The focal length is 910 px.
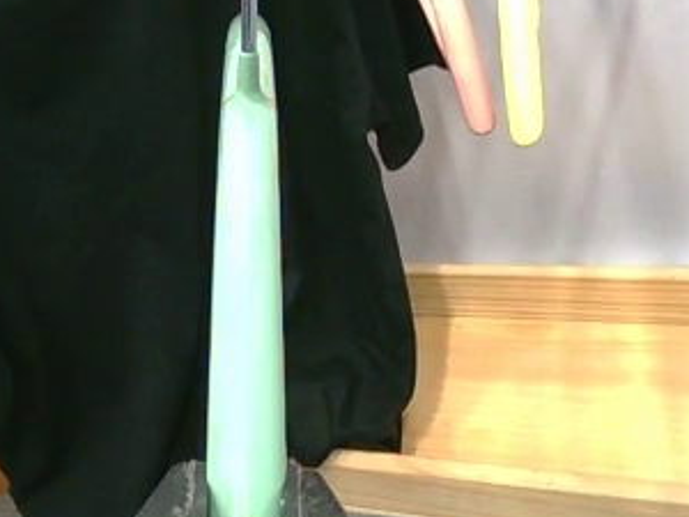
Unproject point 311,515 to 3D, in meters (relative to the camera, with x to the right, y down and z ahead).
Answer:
(-0.004, 0.033, 0.113)

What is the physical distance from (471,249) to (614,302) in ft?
0.521

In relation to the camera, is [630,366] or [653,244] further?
[653,244]

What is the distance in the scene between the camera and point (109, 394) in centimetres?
62.0

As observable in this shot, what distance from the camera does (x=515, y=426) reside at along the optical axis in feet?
2.274

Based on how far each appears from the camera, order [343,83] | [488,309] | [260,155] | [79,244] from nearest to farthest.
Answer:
[260,155] < [79,244] < [343,83] < [488,309]

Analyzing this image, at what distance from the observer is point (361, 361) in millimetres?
660

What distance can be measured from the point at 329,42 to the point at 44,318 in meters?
0.265

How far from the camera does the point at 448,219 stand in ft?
2.809

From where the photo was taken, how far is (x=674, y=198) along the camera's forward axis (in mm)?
805

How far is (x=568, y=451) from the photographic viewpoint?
2.170 ft

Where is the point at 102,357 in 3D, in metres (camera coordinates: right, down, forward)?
(-0.169, 0.068, 0.614)

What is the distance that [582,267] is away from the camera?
75.8cm

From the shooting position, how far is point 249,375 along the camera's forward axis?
13.8 cm

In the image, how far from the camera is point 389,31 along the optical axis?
0.661 metres

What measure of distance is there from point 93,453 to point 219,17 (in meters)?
0.310

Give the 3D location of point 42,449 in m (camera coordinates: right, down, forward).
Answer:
(-0.212, 0.133, 0.607)

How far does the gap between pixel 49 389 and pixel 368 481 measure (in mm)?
233

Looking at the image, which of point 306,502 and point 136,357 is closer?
point 306,502

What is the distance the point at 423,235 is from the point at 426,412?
0.674 ft

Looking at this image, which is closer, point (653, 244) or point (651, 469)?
point (651, 469)

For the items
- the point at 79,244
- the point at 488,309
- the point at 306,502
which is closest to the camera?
the point at 306,502

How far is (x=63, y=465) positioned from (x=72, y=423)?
0.034m
